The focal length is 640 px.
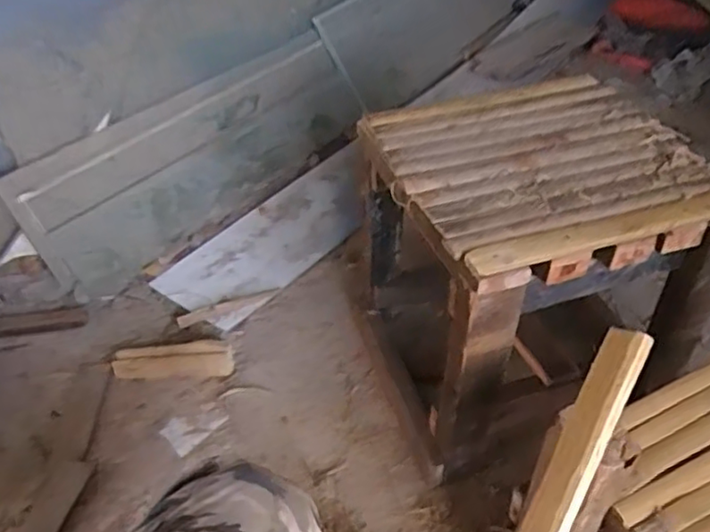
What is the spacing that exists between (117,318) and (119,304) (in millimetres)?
32

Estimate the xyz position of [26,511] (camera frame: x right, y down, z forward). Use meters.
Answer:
(-0.469, 0.350, 0.880)

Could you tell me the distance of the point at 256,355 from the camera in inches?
43.16

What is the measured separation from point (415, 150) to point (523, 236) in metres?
0.21

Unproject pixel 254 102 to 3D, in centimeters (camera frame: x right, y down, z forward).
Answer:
(-23.6, -37.6, 152.6)

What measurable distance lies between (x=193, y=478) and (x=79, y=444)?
19.74 inches

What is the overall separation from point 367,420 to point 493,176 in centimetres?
43.4

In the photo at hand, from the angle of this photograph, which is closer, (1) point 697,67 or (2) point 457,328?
(2) point 457,328

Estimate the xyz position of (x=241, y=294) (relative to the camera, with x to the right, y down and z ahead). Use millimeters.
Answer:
(-216, 56, 1213)

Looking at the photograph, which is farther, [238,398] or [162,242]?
[162,242]

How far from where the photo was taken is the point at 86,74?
3.957 ft

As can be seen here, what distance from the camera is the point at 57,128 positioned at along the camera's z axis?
1.20 metres

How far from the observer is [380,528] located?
2.805 ft

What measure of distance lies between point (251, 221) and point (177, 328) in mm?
333

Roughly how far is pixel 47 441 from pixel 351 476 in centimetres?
48.5

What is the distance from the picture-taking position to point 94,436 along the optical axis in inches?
38.44

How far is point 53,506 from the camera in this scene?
0.88m

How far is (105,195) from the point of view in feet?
4.05

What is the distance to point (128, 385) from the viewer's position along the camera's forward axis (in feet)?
3.42

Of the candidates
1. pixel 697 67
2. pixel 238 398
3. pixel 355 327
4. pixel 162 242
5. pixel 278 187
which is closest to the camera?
pixel 238 398

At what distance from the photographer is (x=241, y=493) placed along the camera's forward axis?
53.4 cm

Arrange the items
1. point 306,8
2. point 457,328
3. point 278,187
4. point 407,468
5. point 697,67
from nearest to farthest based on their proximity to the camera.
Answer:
1. point 457,328
2. point 407,468
3. point 278,187
4. point 306,8
5. point 697,67

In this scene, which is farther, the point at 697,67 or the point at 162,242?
the point at 697,67
